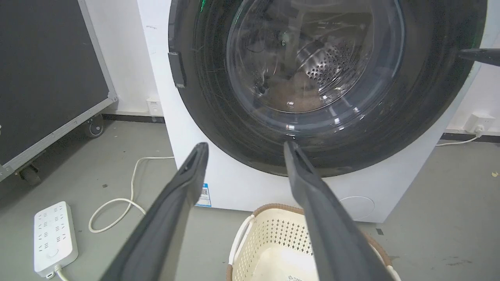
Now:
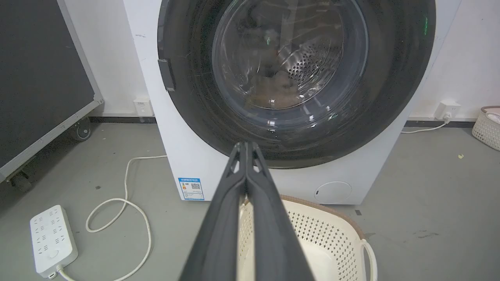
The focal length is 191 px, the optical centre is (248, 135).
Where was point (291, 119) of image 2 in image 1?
[314, 123]
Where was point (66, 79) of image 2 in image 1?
[82, 75]
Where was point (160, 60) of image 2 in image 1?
[170, 53]
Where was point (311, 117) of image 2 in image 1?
[336, 120]
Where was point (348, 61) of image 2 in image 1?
[380, 61]
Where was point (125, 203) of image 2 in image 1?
[130, 205]
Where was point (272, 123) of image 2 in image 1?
[292, 127]
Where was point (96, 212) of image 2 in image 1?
[101, 211]
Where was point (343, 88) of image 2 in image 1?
[373, 91]
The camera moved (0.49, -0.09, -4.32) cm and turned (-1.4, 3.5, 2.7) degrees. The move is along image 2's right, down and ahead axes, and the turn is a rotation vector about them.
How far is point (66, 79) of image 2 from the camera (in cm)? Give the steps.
Match in image 1: (82, 75)
Lens distortion: too large to triangulate
Depth by eye ~ 83.9 cm
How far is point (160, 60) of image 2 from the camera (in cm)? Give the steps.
Match in image 1: (170, 53)
Lens distortion: small
With the camera's turn undone = (170, 53) rotated by (1.4, -3.5, -2.7) degrees = (151, 49)
Parallax in y = 49 - 60 = -11 px
Pixels from centre = 49 - 135 = -86 px
Depth = (focal length * move down - pixels from centre * move ahead) / parallax = (191 * (-0.09) - (-86) * (-4.32)) / (-11) = (-17.19 - 371.52) / (-11) = -388.71 / (-11) = 35.3 cm
